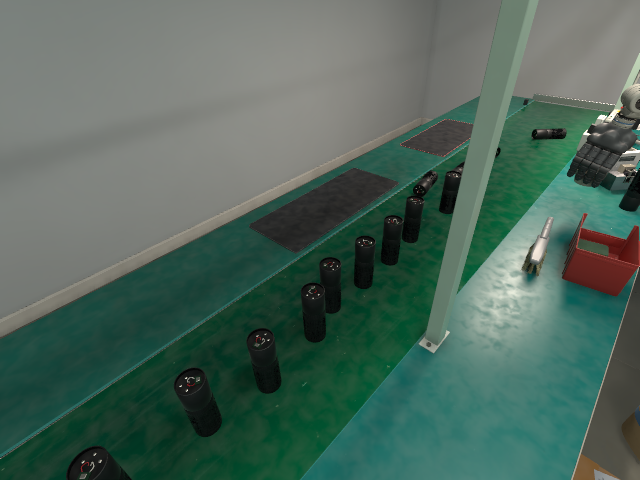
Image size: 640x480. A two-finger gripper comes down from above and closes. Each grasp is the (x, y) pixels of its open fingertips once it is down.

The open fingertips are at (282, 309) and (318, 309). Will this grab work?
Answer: No

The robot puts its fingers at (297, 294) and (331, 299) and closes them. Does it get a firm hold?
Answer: Yes

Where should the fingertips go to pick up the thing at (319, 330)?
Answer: [[297, 301], [328, 298]]

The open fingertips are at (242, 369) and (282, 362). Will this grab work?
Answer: No

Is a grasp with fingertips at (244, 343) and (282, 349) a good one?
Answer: Yes

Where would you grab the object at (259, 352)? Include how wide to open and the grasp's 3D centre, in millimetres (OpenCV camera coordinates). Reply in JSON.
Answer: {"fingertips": [[243, 353], [280, 343]], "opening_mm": 81, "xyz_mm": [-127, 240, 772]}

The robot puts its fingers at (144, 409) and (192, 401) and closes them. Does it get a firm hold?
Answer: No

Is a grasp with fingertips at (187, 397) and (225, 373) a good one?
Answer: No

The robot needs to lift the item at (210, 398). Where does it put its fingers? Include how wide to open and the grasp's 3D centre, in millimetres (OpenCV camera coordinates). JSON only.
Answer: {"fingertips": [[173, 401], [213, 379]], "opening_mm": 81, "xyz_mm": [-250, 299, 697]}

